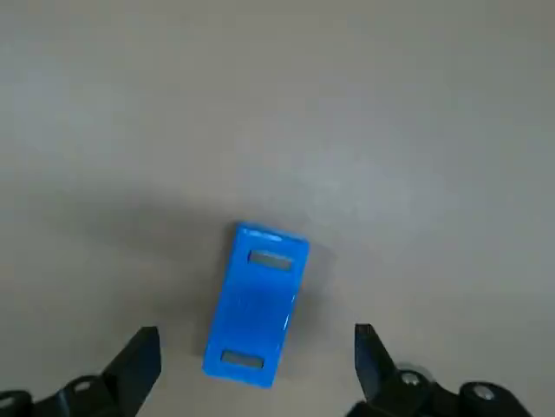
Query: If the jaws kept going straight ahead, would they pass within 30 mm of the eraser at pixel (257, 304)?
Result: yes
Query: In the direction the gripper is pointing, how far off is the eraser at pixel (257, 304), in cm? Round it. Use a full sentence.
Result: Looking down the gripper's axis, the fingertips are behind the eraser at pixel (257, 304) by 7 cm.
